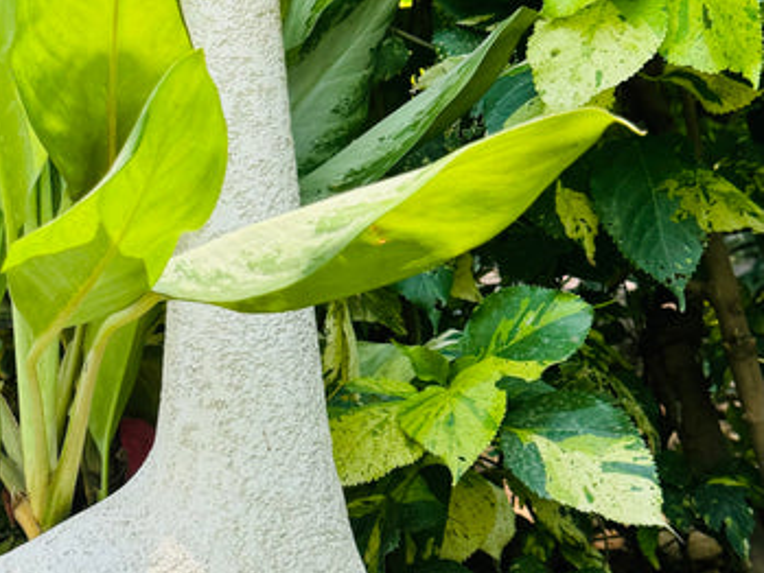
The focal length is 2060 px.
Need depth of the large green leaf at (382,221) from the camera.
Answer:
The large green leaf at (382,221) sits 84.3 centimeters from the camera.
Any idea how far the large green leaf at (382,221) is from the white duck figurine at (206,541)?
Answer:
The large green leaf at (382,221) and the white duck figurine at (206,541) sit about 24.5 centimeters from each other.
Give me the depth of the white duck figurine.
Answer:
From the lens, the white duck figurine is about 102.5 centimeters away.
